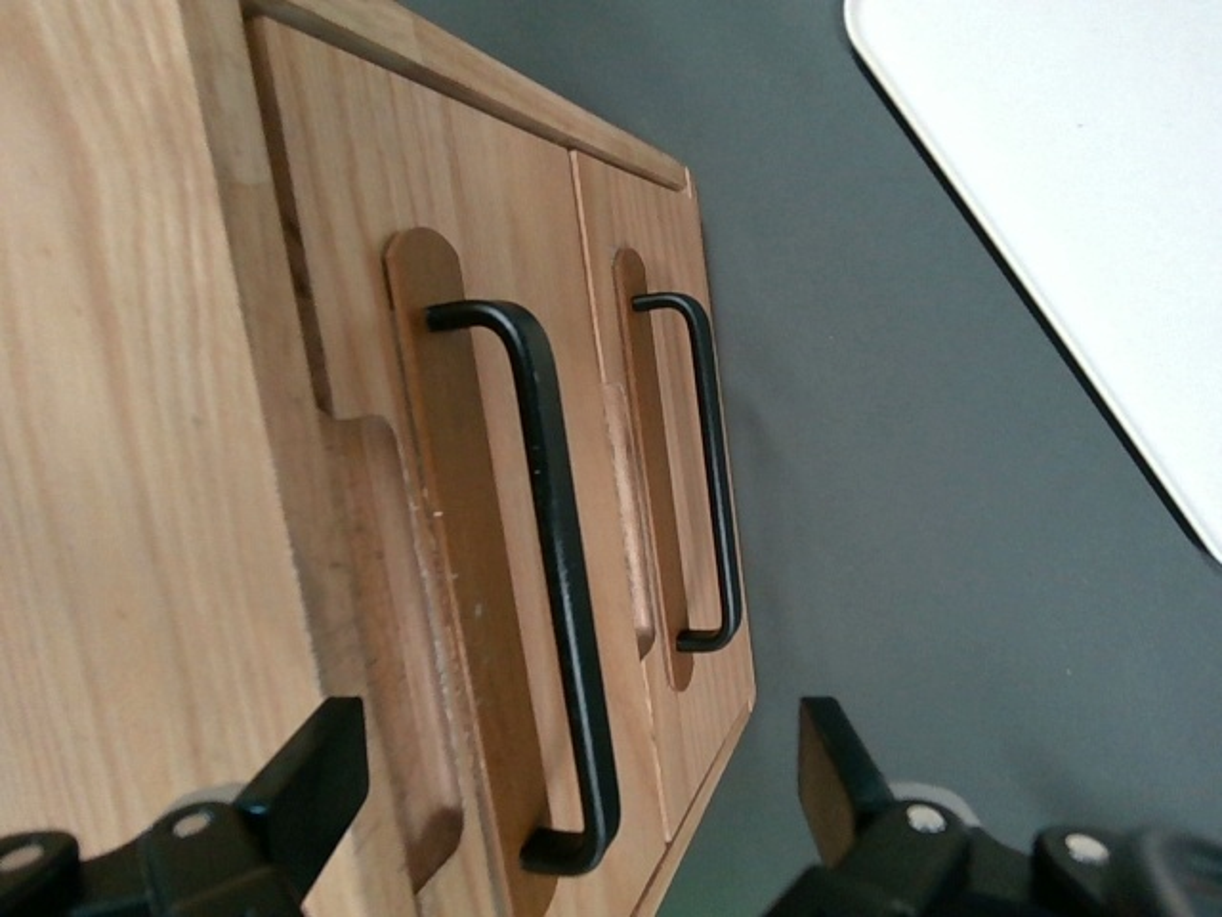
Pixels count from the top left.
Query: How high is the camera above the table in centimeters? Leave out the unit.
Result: 44.9
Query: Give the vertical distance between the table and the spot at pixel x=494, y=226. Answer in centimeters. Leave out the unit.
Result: 24.0
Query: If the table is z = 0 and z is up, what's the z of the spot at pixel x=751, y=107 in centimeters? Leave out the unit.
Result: 0.0
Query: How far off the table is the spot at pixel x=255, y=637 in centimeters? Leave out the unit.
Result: 34.5
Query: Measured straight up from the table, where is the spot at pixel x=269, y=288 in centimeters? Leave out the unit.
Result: 33.4
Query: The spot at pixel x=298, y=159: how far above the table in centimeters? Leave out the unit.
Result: 31.9
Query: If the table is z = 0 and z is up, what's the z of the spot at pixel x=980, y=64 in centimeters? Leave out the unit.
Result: 0.0
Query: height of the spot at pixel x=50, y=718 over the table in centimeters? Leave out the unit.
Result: 35.0
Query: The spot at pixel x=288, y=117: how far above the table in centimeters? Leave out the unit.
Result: 31.9
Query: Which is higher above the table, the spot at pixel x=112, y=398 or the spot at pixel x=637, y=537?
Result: spot at pixel x=112, y=398
